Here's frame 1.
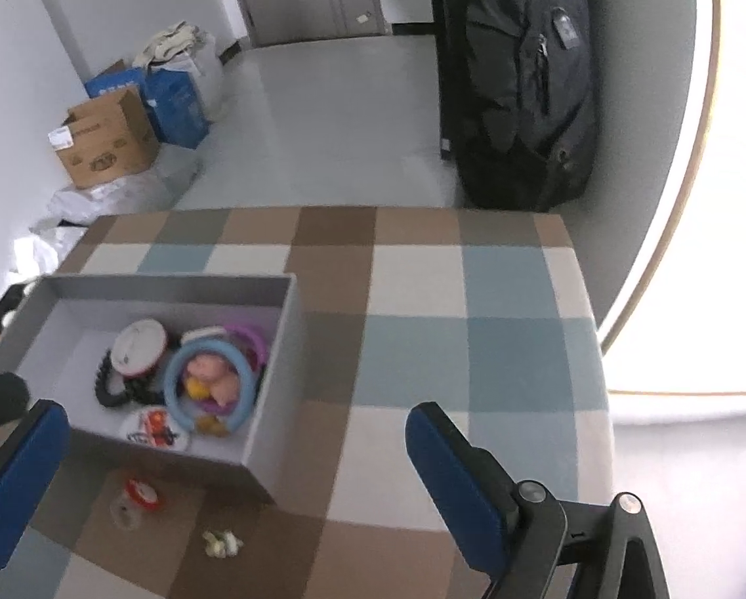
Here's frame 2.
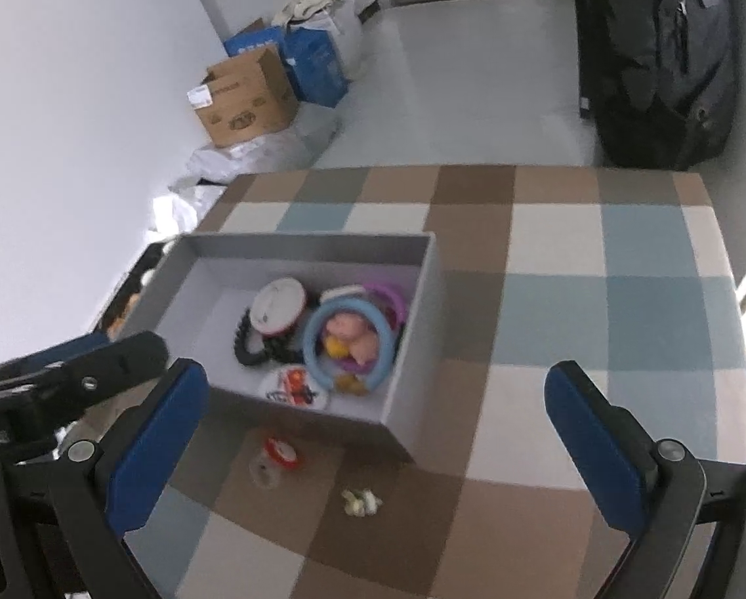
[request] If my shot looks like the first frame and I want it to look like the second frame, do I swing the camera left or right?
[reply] left
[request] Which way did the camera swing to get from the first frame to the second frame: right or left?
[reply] left
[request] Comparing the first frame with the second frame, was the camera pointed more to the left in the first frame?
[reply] no
